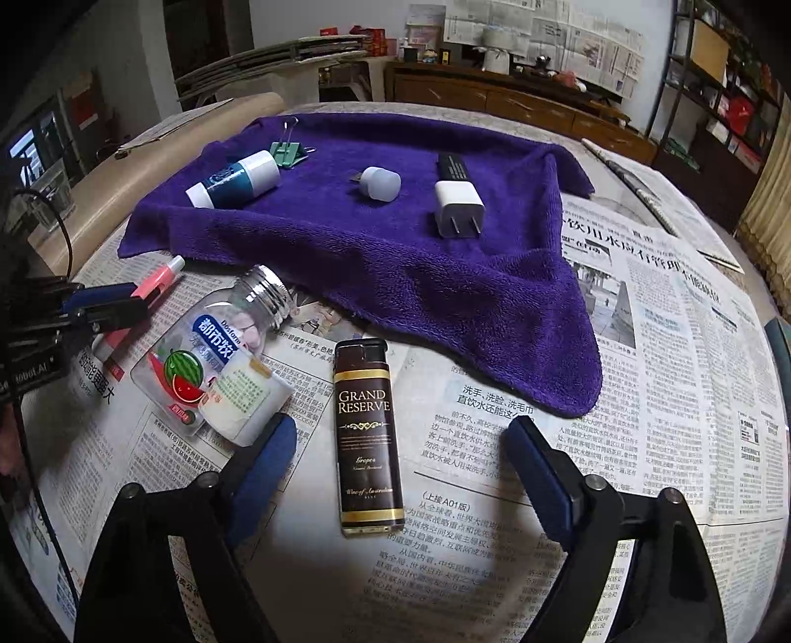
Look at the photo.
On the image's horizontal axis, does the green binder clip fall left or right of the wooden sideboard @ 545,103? left
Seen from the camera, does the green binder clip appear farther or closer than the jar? farther
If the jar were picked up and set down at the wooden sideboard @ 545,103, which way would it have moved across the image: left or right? right
